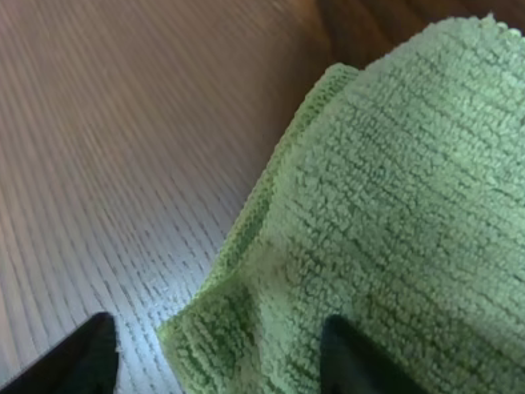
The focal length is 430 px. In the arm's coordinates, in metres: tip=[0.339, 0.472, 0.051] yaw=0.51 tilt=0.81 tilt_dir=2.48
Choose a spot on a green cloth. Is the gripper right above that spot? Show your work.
Green cloth: pixel (440, 221)
Where the gripper would land: (221, 348)
Gap right in the picture ≈ 0.048 m
Gap up in the picture ≈ 0.025 m
Picture right, in the arm's axes = (cos(yaw), sin(yaw)) = (cos(0.51), sin(0.51)) = (0.873, 0.488)
Picture up, in the arm's axes = (-sin(yaw), cos(yaw)) = (-0.488, 0.873)
Move = gap right × picture right + gap up × picture up = 0.048 × (0.873, 0.488) + 0.025 × (-0.488, 0.873) = (0.030, 0.045) m
New position = tip + move = (0.339, 0.472) + (0.030, 0.045) = (0.369, 0.517) m
Length of the move = √(0.030² + 0.045²) = 0.054 m
Lined up (within 0.02 m)? 0.054 ≥ 0.02, so no
